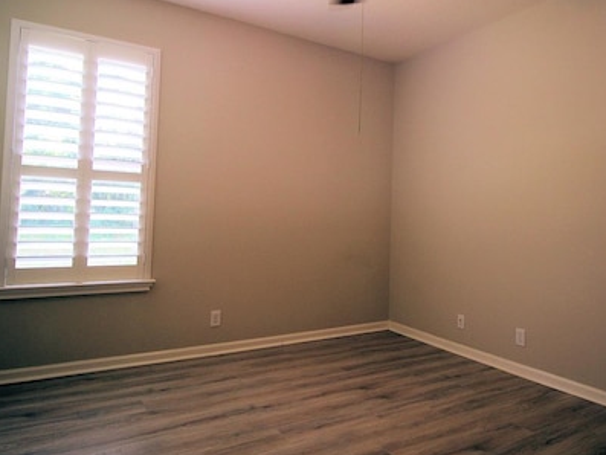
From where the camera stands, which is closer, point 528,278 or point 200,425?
point 200,425

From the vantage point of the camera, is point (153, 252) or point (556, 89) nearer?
point (556, 89)

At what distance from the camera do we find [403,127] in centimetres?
471

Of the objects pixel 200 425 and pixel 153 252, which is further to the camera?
pixel 153 252

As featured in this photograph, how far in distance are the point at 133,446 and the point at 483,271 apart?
283 cm

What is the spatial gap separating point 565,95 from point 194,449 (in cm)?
330

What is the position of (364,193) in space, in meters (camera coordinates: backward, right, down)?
(-4.70, 0.67, -0.37)

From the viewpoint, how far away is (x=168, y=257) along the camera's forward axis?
380cm

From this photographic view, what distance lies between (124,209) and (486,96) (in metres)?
3.13

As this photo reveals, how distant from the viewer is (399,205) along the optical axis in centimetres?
476

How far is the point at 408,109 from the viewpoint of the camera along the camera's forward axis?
4.64 meters

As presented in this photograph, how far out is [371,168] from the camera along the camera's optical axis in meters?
4.73

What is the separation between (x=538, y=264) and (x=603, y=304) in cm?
54

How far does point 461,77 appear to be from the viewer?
13.0 ft

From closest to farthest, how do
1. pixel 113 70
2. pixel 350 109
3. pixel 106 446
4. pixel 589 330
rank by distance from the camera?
pixel 106 446, pixel 589 330, pixel 113 70, pixel 350 109

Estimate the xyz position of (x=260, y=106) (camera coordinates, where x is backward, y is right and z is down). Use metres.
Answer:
(-4.12, -0.38, -1.13)

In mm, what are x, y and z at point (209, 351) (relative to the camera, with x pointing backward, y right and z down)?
(-3969, -764, 1042)

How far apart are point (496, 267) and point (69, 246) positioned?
3.29 m

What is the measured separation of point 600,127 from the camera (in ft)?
9.28

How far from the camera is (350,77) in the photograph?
456cm

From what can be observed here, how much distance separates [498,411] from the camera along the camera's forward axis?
275cm

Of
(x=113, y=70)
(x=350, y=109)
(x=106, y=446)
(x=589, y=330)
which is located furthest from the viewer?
(x=350, y=109)

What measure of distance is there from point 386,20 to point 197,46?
1.64 m
